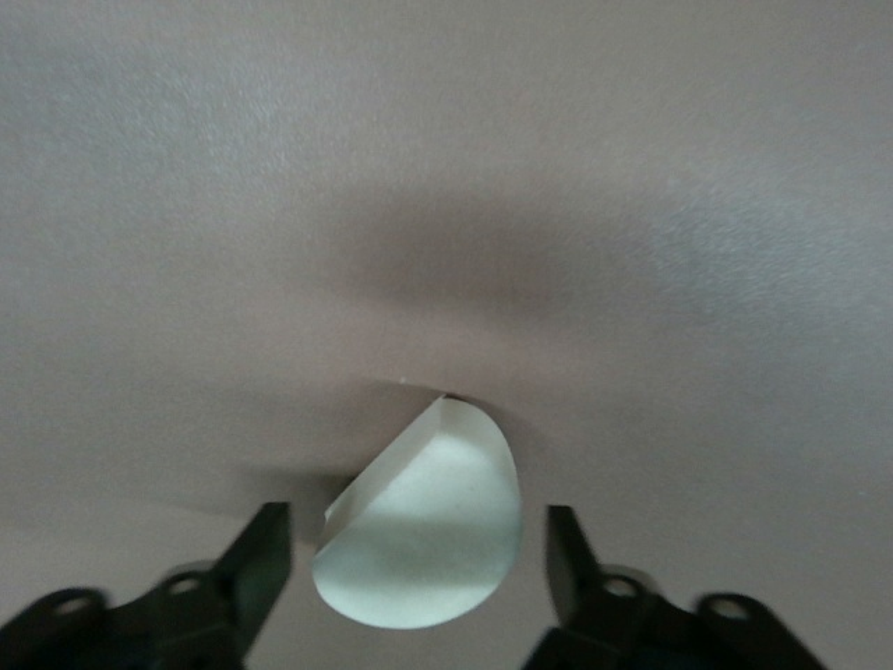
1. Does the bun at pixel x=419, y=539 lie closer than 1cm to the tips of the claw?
No
